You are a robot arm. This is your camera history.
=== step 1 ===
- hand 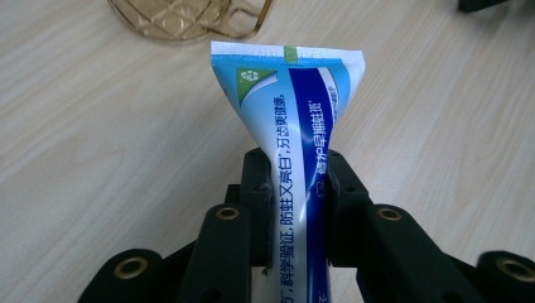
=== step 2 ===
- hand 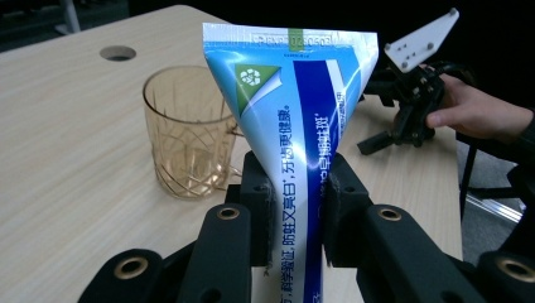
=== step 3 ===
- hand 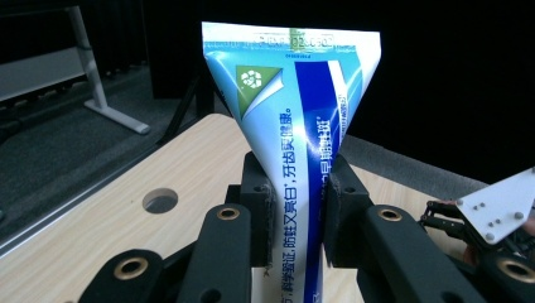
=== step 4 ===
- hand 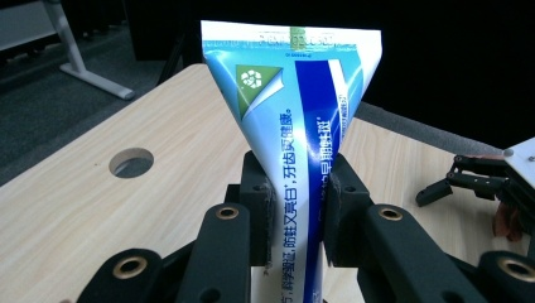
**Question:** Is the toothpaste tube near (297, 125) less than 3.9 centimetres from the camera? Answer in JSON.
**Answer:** {"result": false}

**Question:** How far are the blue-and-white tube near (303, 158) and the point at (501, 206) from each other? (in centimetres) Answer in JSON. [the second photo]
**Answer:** {"result_cm": 180}

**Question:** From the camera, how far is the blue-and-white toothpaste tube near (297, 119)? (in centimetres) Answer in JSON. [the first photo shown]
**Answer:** {"result_cm": 9}

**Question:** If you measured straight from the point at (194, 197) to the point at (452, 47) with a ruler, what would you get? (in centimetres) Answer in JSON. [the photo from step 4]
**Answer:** {"result_cm": 119}

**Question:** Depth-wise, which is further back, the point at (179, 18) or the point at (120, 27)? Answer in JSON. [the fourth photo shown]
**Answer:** {"result": "point at (120, 27)"}

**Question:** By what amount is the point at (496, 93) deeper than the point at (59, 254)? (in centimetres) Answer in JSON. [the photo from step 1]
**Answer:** {"result_cm": 8}

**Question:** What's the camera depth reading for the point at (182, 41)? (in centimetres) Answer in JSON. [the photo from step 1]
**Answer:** {"result_cm": 16}

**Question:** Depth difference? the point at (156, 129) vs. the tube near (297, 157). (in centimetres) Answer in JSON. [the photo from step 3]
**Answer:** {"result_cm": 158}

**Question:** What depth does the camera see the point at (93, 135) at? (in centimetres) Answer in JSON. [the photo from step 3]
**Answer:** {"result_cm": 153}

